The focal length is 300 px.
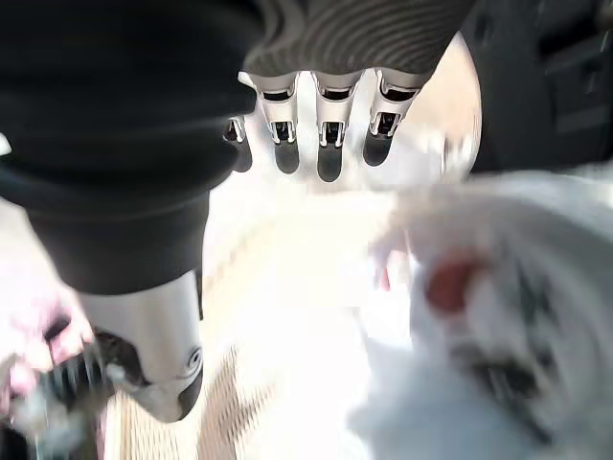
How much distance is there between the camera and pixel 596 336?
0.111 meters

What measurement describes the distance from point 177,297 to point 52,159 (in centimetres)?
3.8

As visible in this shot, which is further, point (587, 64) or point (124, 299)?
point (587, 64)

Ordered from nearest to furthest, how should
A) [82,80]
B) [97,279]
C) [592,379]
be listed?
[82,80], [97,279], [592,379]

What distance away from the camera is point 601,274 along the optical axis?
115mm

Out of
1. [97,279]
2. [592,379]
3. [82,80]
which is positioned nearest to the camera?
[82,80]

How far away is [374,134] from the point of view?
15.3cm

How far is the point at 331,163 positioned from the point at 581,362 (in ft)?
0.470

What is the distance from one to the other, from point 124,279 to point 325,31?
0.066m

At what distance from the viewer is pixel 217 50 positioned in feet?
0.157

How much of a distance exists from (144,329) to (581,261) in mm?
161

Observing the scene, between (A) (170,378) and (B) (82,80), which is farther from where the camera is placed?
(A) (170,378)

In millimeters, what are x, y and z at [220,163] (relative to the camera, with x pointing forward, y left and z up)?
(61, 14, 16)

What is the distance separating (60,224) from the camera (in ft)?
0.178

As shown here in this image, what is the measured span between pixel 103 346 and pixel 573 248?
0.173 m

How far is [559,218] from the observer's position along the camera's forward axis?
133 millimetres

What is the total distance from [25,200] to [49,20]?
0.028m

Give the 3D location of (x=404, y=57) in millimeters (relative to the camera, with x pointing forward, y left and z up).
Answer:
(74, -27, 45)

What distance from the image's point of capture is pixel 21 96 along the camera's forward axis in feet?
0.133

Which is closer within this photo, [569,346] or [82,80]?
[82,80]

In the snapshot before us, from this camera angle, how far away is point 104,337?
74mm

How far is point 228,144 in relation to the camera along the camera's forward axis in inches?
2.45

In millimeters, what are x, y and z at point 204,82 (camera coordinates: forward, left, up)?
(49, 14, 26)
